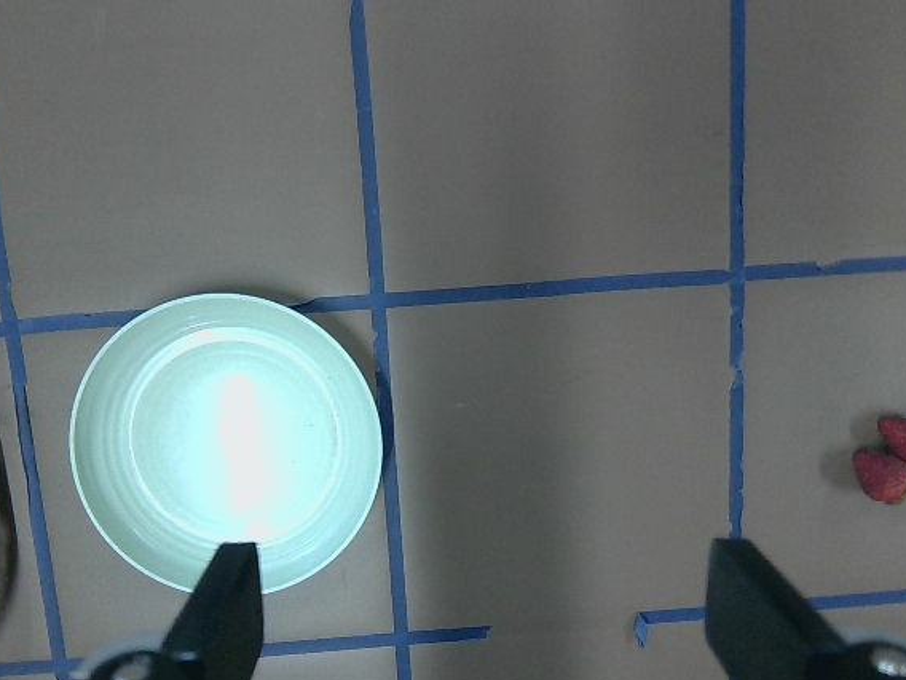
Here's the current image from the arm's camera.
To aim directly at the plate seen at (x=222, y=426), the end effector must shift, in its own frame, down.
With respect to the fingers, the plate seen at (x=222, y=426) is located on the left.
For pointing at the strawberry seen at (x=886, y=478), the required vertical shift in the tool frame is down.
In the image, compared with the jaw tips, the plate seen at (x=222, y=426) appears higher.
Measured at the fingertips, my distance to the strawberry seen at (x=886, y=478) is 44.6 cm.
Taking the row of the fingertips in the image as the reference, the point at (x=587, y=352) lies above it.
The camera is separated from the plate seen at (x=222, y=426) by 49.2 cm.
